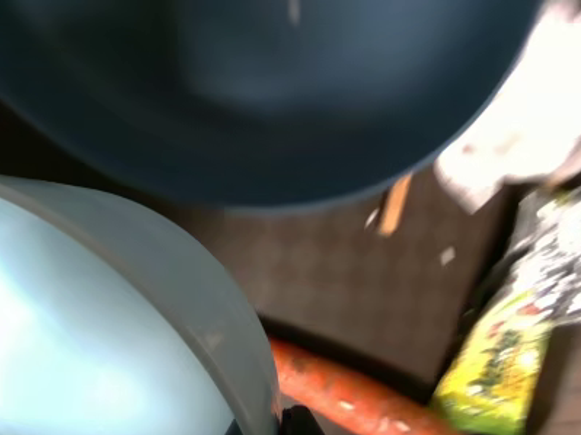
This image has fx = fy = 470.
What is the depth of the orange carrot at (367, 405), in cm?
21.4
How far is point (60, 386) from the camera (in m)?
0.13
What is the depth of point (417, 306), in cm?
22.9
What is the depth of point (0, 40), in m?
0.14
